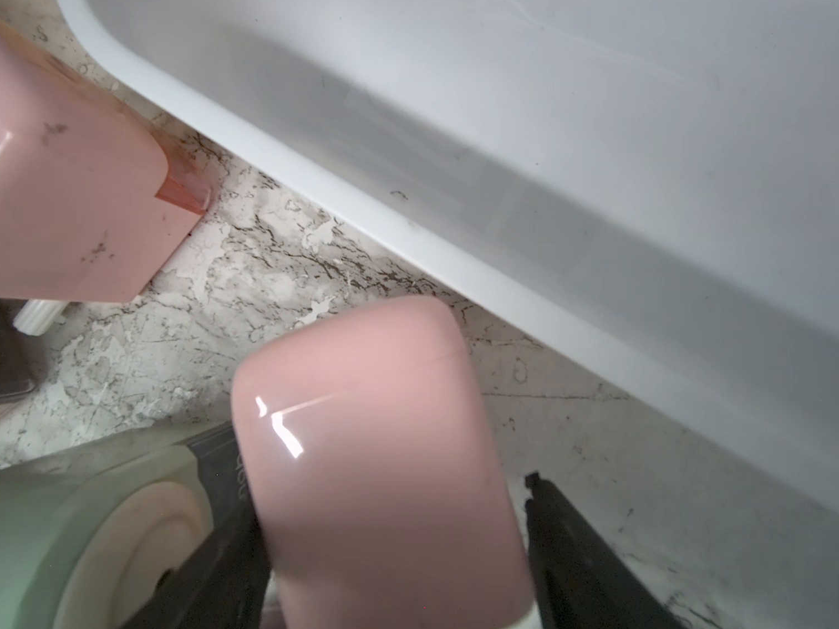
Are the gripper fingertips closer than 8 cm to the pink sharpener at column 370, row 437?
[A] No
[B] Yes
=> B
